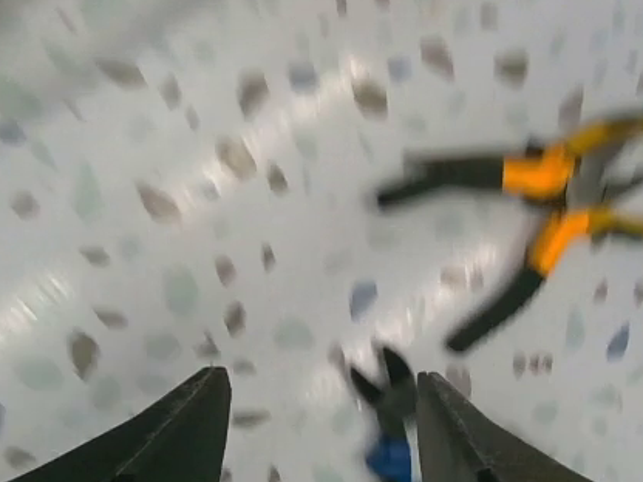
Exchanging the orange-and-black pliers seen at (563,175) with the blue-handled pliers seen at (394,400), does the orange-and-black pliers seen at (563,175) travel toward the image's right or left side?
Left.
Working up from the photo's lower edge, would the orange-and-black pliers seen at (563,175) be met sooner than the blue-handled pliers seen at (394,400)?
No.
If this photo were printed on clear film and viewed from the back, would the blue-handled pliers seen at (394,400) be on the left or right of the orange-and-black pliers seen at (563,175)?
Right.
